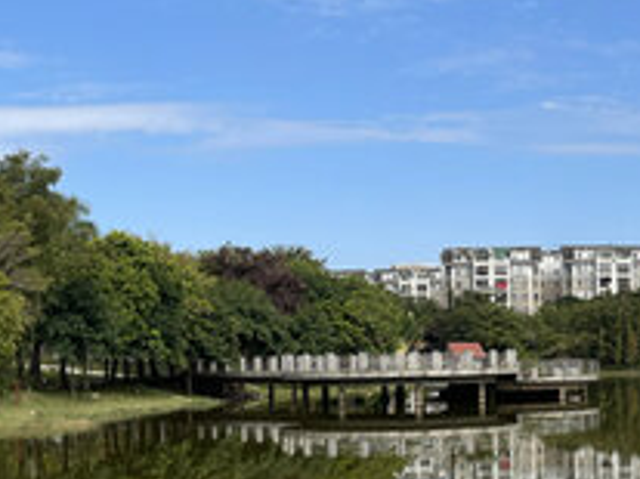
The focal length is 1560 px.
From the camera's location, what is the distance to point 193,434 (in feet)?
143

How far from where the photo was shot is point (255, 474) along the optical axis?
33069 mm

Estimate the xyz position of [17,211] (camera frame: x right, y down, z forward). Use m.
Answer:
(-9.77, -0.89, 49.21)

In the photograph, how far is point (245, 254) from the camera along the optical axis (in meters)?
74.2

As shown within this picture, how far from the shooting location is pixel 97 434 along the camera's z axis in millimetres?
42016

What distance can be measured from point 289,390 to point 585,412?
18.3 meters

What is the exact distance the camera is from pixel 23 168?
171 feet

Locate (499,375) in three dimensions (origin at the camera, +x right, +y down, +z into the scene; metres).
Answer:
(6.31, 4.89, 58.21)

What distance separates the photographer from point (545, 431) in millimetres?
47427

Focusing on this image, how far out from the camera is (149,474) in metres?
32.1

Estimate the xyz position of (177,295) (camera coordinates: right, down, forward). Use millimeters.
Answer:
(-5225, 1985, 56001)

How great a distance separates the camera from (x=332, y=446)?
4140cm

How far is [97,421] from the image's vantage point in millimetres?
45989
